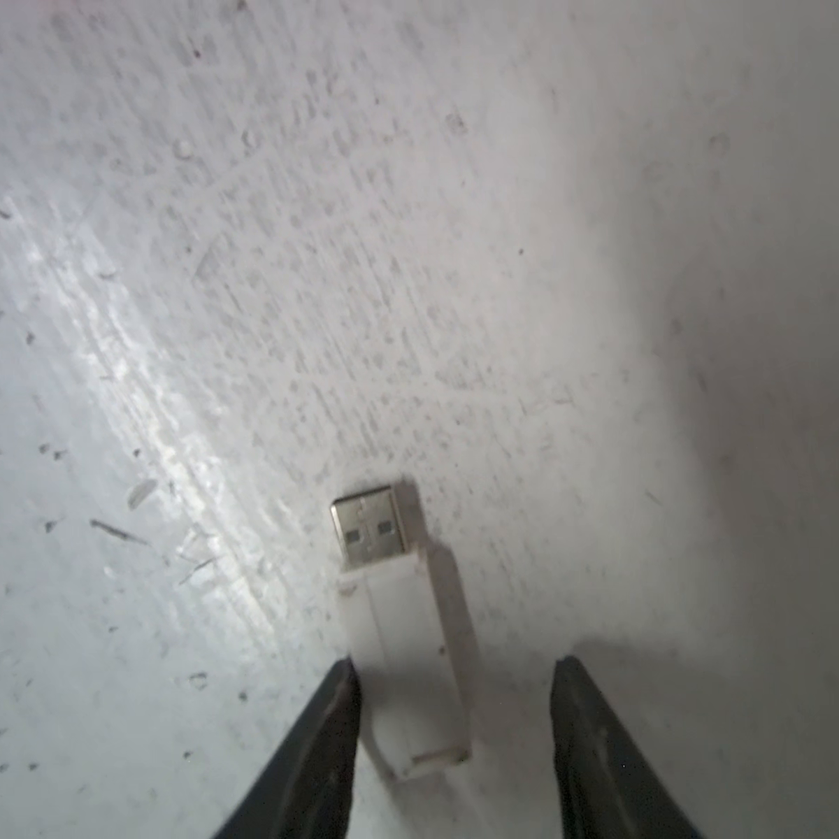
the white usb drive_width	0.7 inches
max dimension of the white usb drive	2.2 inches
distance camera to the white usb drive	3.6 inches
